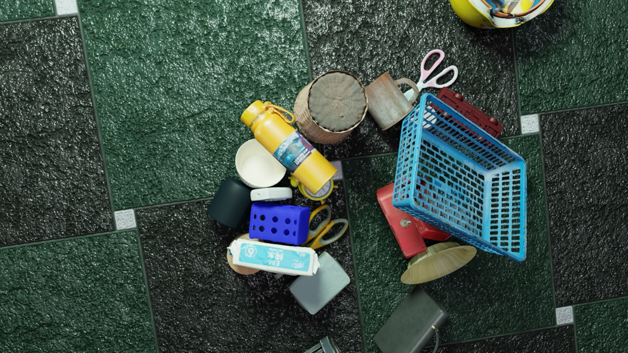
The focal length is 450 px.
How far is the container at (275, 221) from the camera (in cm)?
101.8
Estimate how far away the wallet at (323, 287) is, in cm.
107.2
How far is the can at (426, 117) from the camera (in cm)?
103.4
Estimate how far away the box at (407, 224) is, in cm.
103.6
